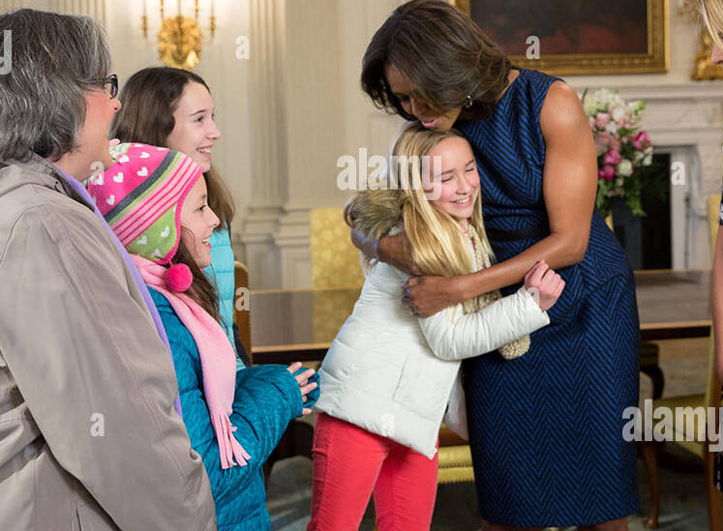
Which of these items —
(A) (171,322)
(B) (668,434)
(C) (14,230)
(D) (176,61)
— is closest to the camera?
(C) (14,230)

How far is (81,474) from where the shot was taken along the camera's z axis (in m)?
1.22

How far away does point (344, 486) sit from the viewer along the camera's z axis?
203 cm

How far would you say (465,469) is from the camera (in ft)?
9.95

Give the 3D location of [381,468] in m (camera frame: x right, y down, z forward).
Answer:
(0.04, 0.43, 2.12)

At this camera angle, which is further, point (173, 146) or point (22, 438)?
point (173, 146)

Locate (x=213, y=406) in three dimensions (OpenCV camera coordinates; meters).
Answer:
(-0.23, 0.22, 1.55)

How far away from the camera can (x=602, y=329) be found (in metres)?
2.03

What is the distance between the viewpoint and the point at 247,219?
6.42 m

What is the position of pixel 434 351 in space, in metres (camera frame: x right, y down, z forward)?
(0.15, 0.17, 2.01)

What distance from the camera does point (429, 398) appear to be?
2.03 metres

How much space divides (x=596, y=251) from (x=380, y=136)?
4.38 metres

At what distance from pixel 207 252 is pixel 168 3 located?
15.9ft

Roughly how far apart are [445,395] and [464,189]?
421 mm

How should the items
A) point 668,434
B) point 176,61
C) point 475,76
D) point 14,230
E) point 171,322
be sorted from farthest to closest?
point 176,61
point 668,434
point 475,76
point 171,322
point 14,230

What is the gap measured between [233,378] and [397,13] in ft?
2.65

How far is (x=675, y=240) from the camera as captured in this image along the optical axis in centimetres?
667

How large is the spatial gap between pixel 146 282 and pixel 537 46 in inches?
199

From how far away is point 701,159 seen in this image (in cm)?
651

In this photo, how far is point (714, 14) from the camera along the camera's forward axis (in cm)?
170

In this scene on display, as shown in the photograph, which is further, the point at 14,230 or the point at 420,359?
the point at 420,359

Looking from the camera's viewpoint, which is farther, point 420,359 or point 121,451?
point 420,359

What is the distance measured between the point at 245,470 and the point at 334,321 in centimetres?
180
